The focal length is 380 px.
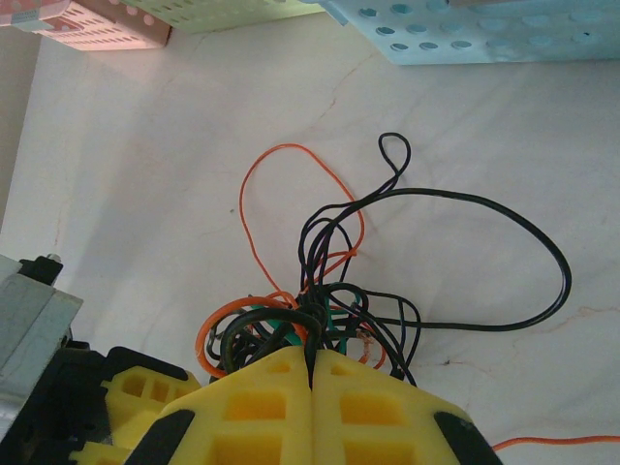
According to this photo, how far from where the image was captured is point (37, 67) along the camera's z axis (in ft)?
1.80

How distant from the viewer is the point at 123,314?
1.096ft

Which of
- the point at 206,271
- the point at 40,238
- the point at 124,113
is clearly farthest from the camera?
the point at 40,238

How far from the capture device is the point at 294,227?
0.23m

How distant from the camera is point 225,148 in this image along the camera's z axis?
0.915ft

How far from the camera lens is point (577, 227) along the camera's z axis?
0.486 ft

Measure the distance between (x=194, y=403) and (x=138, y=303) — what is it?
28.7 centimetres

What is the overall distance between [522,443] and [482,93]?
5.94 inches

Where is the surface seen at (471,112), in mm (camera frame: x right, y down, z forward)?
(77, -56, 178)

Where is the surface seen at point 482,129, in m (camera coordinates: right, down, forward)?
(0.080, -0.047, 0.174)

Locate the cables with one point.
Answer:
(325,291)

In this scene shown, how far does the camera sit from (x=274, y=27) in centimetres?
26.3

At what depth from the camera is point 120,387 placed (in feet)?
0.55

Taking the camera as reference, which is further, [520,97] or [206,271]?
[206,271]

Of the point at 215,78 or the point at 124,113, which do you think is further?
the point at 124,113

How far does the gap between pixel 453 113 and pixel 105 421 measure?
0.21 meters

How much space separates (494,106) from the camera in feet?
0.56

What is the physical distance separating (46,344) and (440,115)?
0.19 meters
